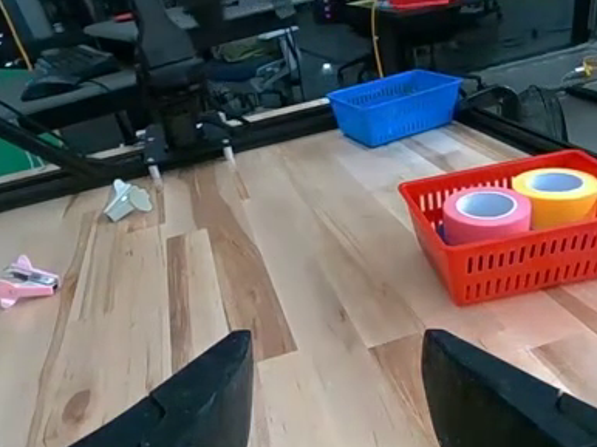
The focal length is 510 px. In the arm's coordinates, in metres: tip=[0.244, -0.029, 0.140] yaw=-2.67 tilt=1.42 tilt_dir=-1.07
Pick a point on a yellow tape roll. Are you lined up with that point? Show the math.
Yellow tape roll: pixel (560, 186)
Going straight down, the gripper lands: below the image
Offset right in the image: about 0.171 m
Offset up in the image: about 0.269 m
Image right, in the arm's axes = (cos(yaw), sin(yaw)) = (cos(-2.67), sin(-2.67)) = (-0.891, -0.454)
Image up, in the arm's axes = (-sin(yaw), cos(yaw)) = (0.454, -0.891)
Move = offset right * image right + offset up * image up = 0.171 * (-0.891, -0.454) + 0.269 * (0.454, -0.891) = (-0.030, -0.317) m
New position = tip + move = (0.244, -0.029) + (-0.030, -0.317) = (0.214, -0.346) m
Length of the move = sqrt((-0.030)^2 + (-0.317)^2) = 0.318 m
Lined up (within 0.02 m)? 0.318 >= 0.02, so no
